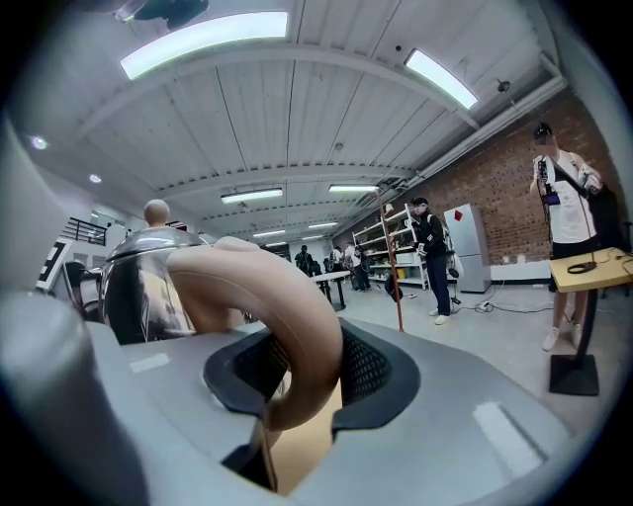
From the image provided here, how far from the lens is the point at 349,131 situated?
1797 millimetres

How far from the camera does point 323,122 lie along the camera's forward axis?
1580 millimetres

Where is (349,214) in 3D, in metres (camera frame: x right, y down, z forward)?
(1.047, -1.125, 4.839)

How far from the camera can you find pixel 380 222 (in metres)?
3.925

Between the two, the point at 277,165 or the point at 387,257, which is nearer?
the point at 277,165

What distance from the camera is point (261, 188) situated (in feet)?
9.513

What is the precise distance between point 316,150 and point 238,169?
130.5 centimetres

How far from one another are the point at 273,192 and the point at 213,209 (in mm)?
1939

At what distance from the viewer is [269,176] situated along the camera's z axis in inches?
90.70

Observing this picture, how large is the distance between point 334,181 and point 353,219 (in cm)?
207.1

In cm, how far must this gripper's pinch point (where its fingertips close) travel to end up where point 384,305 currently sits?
289.1

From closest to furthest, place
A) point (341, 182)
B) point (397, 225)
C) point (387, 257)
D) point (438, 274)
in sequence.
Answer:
1. point (438, 274)
2. point (341, 182)
3. point (397, 225)
4. point (387, 257)

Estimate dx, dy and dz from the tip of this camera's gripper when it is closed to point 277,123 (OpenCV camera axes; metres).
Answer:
(-0.489, -1.588, 1.364)

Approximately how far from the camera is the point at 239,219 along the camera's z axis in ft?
13.785

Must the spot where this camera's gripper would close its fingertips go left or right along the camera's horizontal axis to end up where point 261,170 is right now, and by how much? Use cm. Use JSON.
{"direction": "left", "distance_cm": 95.5}

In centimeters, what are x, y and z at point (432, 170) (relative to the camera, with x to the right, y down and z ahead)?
(233.3, -159.6, 239.5)

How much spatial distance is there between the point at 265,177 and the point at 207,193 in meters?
1.388

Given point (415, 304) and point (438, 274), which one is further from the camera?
point (415, 304)

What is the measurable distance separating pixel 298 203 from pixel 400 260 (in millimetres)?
3087

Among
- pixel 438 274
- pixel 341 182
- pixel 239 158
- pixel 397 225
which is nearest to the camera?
pixel 438 274

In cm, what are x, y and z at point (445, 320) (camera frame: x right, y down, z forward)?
(157.0, 89.0, 140.3)

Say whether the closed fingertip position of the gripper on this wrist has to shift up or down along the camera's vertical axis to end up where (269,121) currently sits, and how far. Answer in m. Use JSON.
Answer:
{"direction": "up", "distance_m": 1.579}

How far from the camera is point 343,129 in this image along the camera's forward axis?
1752mm

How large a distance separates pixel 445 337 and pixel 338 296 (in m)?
2.707

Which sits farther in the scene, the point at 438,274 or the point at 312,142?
the point at 312,142

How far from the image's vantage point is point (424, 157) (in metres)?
2.466

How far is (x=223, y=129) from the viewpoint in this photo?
1.330 meters
